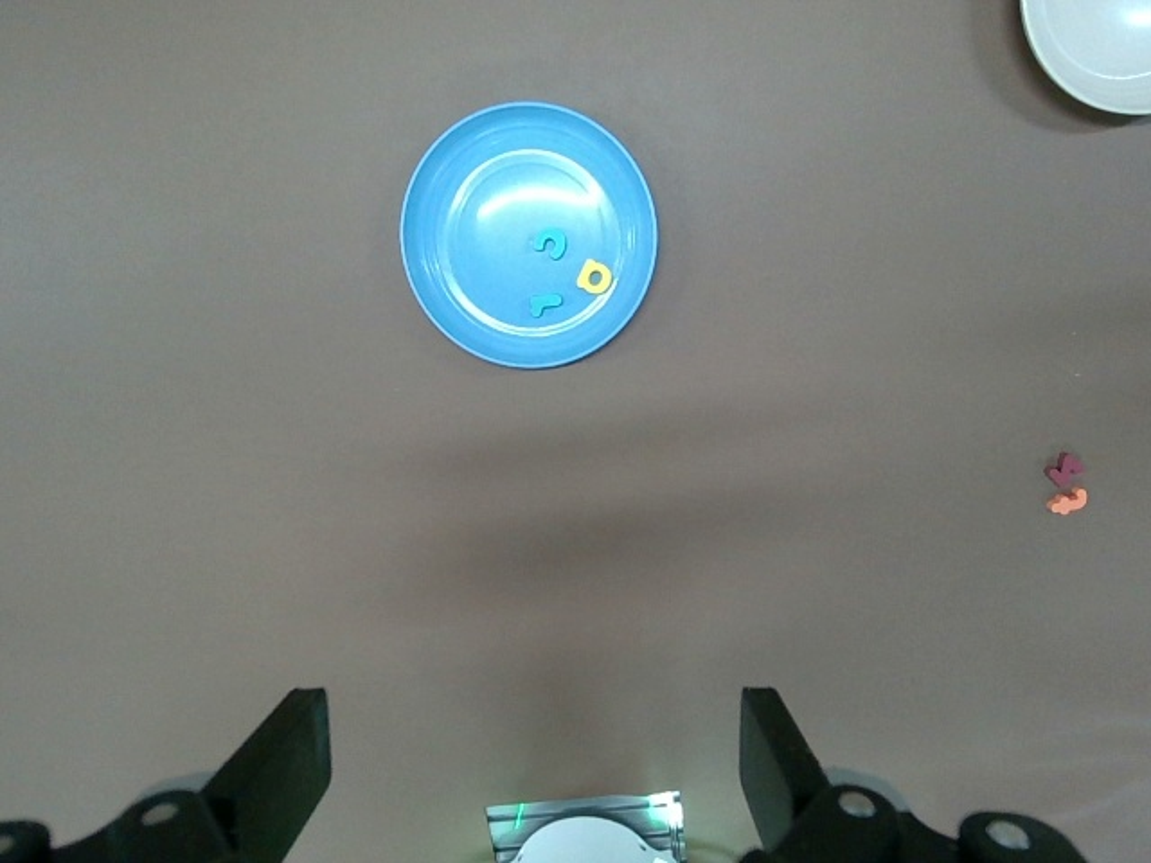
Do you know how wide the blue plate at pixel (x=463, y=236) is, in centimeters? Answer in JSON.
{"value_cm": 19.8}

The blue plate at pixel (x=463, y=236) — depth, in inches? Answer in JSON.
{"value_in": 21.7}

